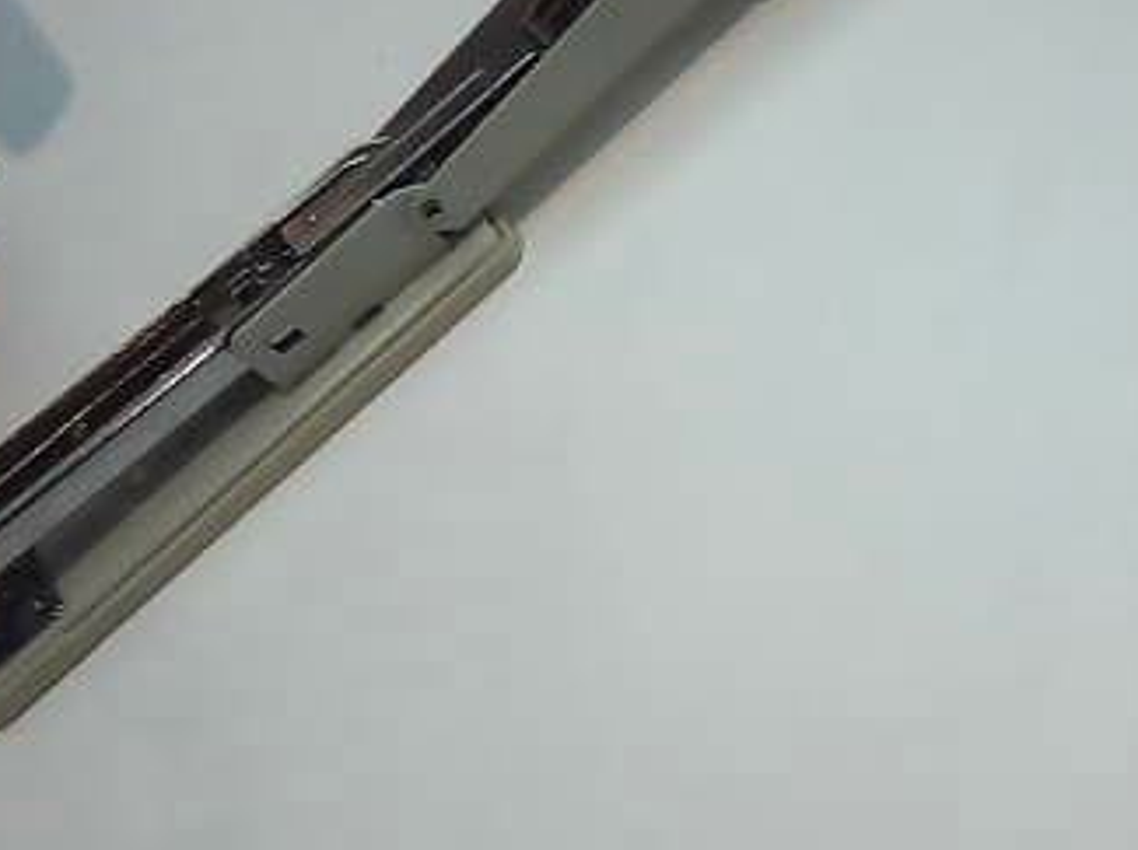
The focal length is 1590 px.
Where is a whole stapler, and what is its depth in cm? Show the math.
Pixel: (85, 512)
Edge pixels: (378, 131), (510, 271)
Size in the image = sqrt((510 - 378)**2 + (271 - 131)**2) = 192 px
Real size ~ 3.9 cm
Distance = focal length * real size / size in the image = 1590 * 3.9 / 192 = 32.3 cm
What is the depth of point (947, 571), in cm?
27.7
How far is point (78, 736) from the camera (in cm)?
34.0
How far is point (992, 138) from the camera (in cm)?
30.7
